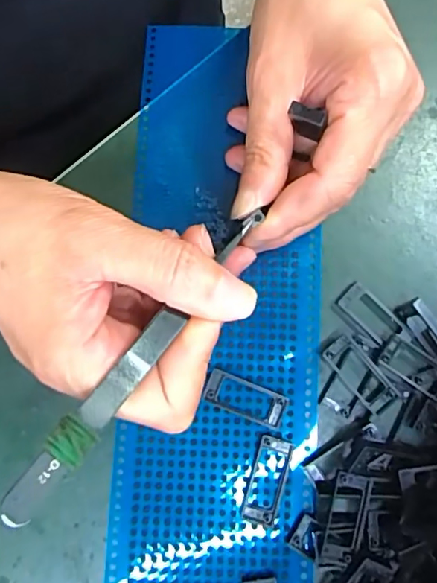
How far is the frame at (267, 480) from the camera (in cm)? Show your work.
Opposite edges: (279, 438), (255, 523)
Physical size ≈ 3.9 cm
Size in the image = √((279 - 255)² + (523 - 438)²) = 88 px
Focal length ≈ 520 px
Depth = focal length × physical size / size in the image = 520 × 3.9 / 88 = 23.0 cm
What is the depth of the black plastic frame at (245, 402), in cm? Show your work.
Opposite edges: (205, 383), (282, 414)
Physical size ≈ 3.7 cm
Size in the image = √((282 - 205)² + (414 - 383)²) = 83 px
Depth = focal length × physical size / size in the image = 520 × 3.7 / 83 = 23.2 cm
